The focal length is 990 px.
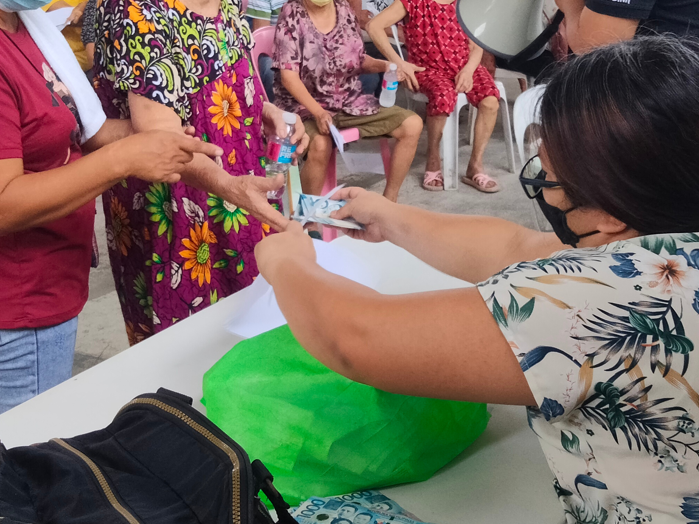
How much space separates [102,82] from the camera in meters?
1.96

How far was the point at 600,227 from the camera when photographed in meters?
1.11

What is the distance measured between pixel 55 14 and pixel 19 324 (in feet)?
2.36

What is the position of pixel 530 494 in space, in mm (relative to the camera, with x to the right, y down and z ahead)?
(229, 293, 1257)

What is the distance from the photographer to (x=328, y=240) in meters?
2.06

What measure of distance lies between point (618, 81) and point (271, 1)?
12.6 ft

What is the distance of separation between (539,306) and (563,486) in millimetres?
229

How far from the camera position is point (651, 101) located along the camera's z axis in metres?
1.03

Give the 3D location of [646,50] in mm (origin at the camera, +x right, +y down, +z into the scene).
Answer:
(329, -234, 1076)

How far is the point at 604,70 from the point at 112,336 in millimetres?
2715

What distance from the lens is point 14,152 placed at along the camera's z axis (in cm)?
153

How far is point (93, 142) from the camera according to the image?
72.6 inches

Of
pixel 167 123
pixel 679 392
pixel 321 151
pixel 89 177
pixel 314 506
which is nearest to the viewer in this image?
pixel 679 392

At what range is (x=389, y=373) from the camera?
1074 mm

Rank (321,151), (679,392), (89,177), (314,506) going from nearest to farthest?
(679,392)
(314,506)
(89,177)
(321,151)

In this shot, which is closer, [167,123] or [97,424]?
[97,424]

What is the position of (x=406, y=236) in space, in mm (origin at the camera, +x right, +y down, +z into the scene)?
(95, -42, 1621)

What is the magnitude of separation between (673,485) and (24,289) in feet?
3.76

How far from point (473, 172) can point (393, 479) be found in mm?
3632

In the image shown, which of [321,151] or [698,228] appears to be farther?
[321,151]

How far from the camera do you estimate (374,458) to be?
125cm

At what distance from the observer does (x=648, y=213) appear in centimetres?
106

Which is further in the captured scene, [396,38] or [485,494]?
[396,38]
